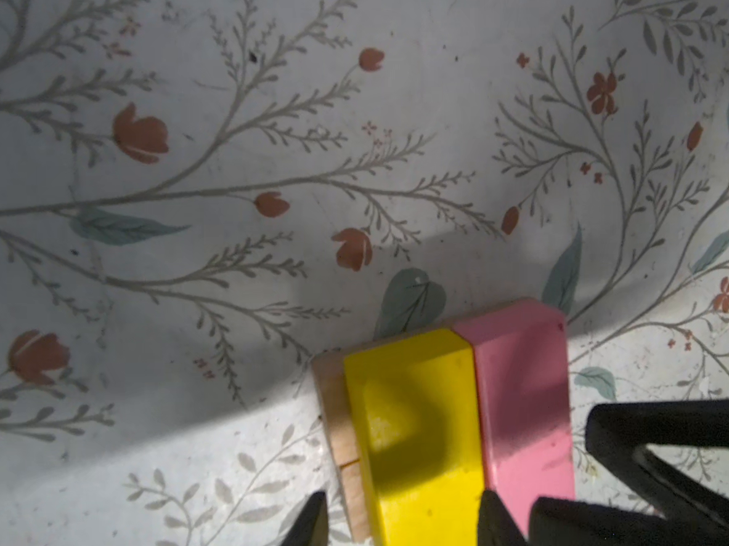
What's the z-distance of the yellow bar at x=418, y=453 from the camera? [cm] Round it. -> Somewhere near 10 cm.
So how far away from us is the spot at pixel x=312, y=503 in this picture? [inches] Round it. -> Close to 4 in.
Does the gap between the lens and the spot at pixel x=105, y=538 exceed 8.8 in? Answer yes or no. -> no
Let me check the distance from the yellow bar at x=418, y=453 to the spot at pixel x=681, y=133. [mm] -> Just about 144 mm.
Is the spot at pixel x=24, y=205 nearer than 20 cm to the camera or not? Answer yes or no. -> yes
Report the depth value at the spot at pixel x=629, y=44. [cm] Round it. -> Roughly 13 cm from the viewpoint.
